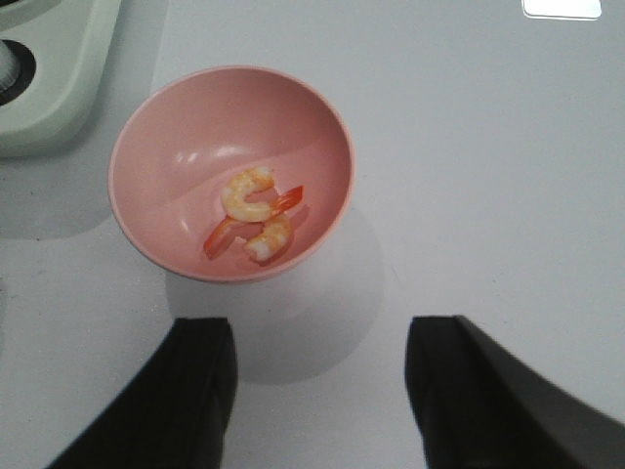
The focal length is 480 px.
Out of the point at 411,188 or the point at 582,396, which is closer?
the point at 582,396

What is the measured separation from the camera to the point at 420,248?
312 mm

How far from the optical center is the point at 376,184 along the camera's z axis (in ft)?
1.086

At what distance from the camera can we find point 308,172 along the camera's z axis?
30.5cm

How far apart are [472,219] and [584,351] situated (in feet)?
0.332

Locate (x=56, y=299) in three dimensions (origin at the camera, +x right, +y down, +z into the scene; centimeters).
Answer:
(-15.6, 4.7, 29.9)

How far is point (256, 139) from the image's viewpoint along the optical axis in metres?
0.319

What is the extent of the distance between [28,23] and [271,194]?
0.187m

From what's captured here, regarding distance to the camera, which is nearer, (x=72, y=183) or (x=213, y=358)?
(x=213, y=358)

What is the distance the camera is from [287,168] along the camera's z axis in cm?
31.3

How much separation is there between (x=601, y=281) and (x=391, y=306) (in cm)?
13.3

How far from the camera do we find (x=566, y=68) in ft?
1.218

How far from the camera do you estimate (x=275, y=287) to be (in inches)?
11.92

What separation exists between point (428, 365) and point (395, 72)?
311 mm

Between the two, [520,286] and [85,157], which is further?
[85,157]

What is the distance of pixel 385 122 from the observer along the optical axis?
0.351 metres

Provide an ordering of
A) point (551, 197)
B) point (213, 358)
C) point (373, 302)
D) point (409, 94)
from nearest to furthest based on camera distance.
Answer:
point (213, 358), point (373, 302), point (551, 197), point (409, 94)

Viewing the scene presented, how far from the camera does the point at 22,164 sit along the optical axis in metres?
0.335

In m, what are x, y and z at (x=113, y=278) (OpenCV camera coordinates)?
(-0.123, 0.035, 0.305)

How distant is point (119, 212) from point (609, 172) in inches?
12.56

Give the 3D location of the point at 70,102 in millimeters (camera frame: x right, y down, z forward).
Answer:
(-142, -72, 289)

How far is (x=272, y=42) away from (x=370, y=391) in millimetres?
269

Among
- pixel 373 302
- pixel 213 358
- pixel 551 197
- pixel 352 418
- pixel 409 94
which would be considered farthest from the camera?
pixel 409 94
